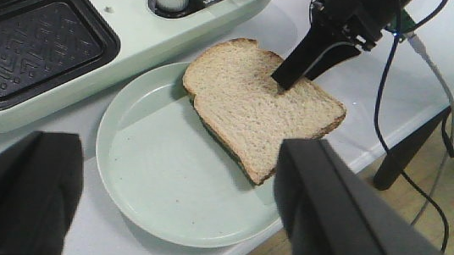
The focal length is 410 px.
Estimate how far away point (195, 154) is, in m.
0.39
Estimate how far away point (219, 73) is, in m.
0.41
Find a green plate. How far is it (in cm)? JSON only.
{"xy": [167, 174], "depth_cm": 36.9}
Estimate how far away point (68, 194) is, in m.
0.10
